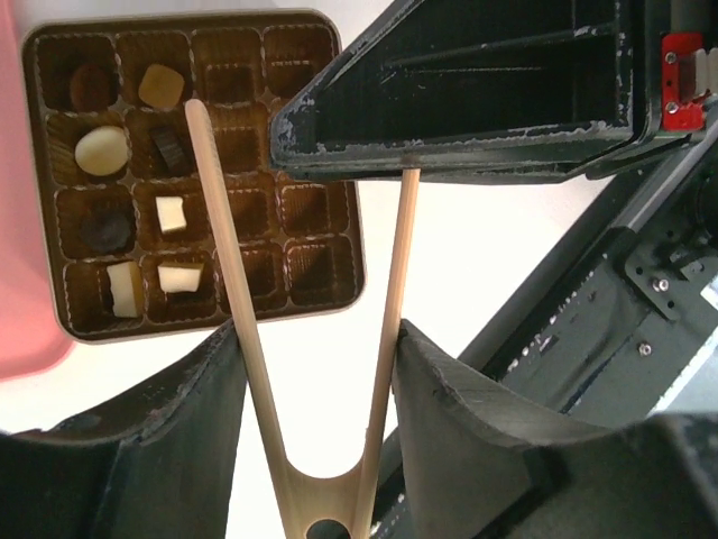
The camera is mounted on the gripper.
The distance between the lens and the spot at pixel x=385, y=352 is 13.1 cm.
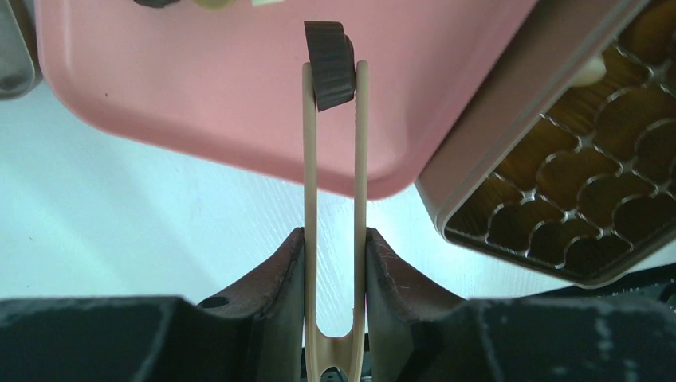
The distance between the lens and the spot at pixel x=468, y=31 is 19.2 cm.
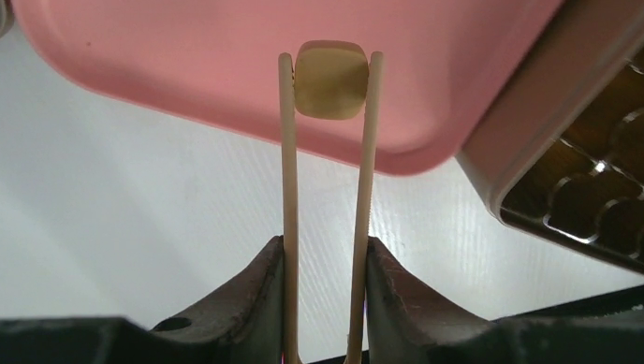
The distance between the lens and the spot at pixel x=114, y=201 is 24.5 cm.
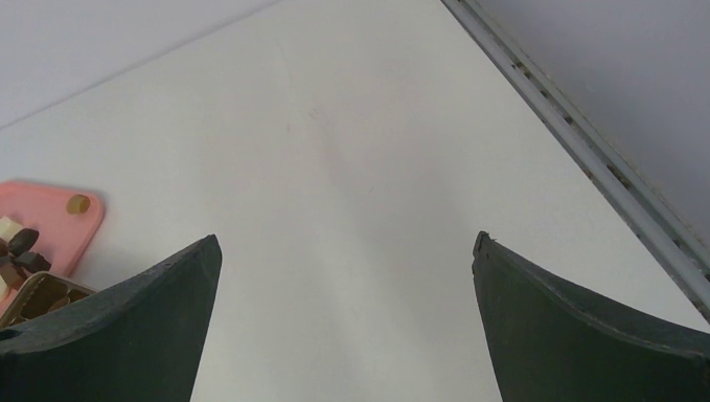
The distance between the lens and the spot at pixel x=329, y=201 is 46.8 cm.
